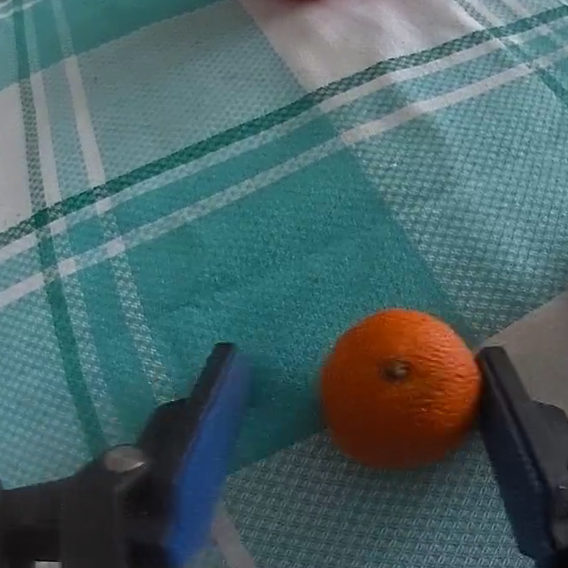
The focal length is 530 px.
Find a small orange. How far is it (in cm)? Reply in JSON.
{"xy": [401, 389], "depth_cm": 10.0}
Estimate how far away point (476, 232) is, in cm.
14.4
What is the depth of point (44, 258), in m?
0.140
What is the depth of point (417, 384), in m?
0.100
